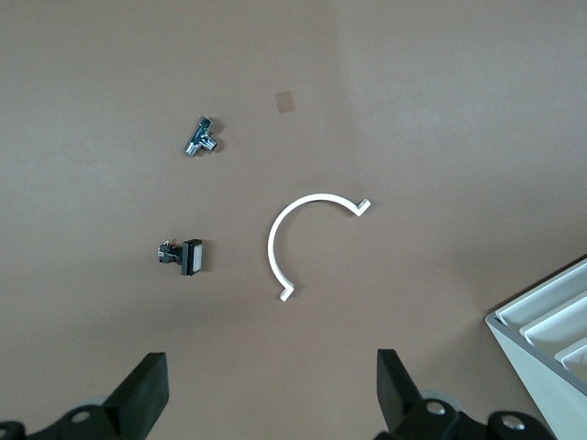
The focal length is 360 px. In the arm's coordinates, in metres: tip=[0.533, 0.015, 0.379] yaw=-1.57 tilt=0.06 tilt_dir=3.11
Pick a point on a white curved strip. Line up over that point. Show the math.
White curved strip: at (272, 240)
Spot straight below the gripper: (290, 227)
Gap right in the image: about -0.026 m
Gap up in the image: about -0.017 m
Image right, in the arm's axes = (cos(yaw), sin(yaw)) = (cos(-1.57), sin(-1.57)) = (0.001, -1.000)
Image up, in the arm's axes = (-sin(yaw), cos(yaw)) = (1.000, 0.001)
Move = gap right * image right + gap up * image up = -0.026 * (0.001, -1.000) + (-0.017) * (1.000, 0.001) = (-0.017, 0.026) m
Target = tip + move = (0.533, 0.015) + (-0.017, 0.026) = (0.516, 0.041) m
Length of the move = sqrt((-0.017)^2 + 0.026^2) = 0.031 m
Lined up before the move (within 0.02 m)? 0.031 >= 0.02, so no
